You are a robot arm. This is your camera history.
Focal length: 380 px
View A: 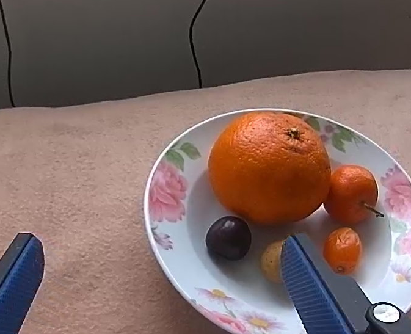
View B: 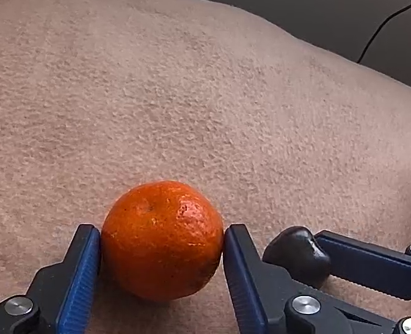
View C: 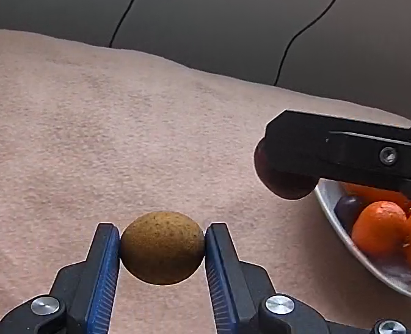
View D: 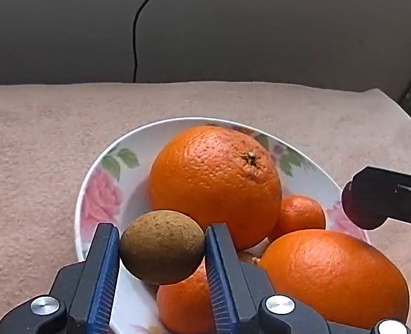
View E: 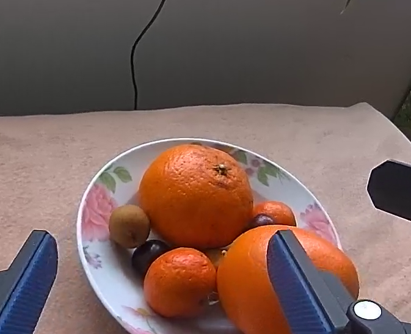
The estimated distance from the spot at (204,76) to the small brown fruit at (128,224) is 35cm.
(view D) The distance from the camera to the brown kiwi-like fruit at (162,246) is 11cm.
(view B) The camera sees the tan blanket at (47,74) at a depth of 16cm.
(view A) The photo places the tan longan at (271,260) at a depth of 19cm.
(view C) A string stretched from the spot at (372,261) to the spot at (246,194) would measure 10cm.
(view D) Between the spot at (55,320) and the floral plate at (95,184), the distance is 12cm.
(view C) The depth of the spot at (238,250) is 22cm.
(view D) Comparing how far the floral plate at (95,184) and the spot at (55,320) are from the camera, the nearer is the spot at (55,320).
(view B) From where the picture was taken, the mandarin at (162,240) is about 11cm away.
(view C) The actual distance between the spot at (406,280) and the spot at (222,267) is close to 20cm.
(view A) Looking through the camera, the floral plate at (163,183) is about 22cm away.
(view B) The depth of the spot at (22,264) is 11cm.
